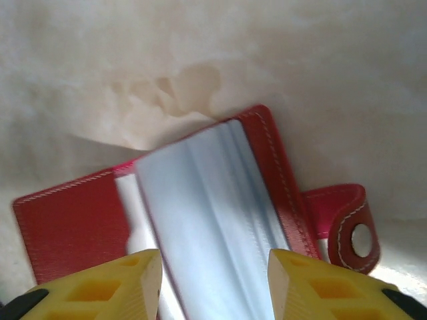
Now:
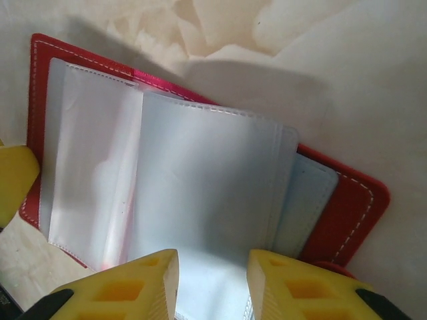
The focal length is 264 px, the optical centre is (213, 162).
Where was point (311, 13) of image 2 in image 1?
[242, 98]
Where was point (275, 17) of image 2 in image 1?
[221, 98]
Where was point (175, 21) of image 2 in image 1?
[157, 91]
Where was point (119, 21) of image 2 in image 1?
[116, 86]
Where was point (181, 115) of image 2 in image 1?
[163, 158]
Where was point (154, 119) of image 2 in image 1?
[145, 160]
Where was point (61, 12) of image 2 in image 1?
[68, 73]
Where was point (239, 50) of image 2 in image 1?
[200, 115]
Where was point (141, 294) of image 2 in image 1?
on the gripper
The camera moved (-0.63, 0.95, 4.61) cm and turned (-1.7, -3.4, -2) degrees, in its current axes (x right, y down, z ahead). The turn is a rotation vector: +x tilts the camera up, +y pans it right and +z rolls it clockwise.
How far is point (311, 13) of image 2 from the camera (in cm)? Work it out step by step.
In image 1: (242, 98)
Lens distortion: small
Without the rotation = (242, 98) rotated by (1.7, 3.4, 2) degrees = (261, 90)
Disparity in y = 90 - 13 = 77 px
Pixels from centre = 90 - 162 = -72 px
Depth = (focal length * move down - pixels from centre * move ahead) / disparity = (264 * 0.95 - (-72) * 4.61) / 77 = (250.8 - (-331.92)) / 77 = 582.72 / 77 = 7.6 cm
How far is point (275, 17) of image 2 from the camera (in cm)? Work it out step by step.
In image 1: (221, 98)
Lens distortion: small
Without the rotation = (221, 98) rotated by (1.7, 3.4, 2) degrees = (239, 90)
Disparity in y = 90 - 17 = 73 px
Pixels from centre = 90 - 162 = -72 px
Depth = (focal length * move down - pixels from centre * move ahead) / disparity = (264 * 0.95 - (-72) * 4.61) / 73 = (250.8 - (-331.92)) / 73 = 582.72 / 73 = 8.0 cm
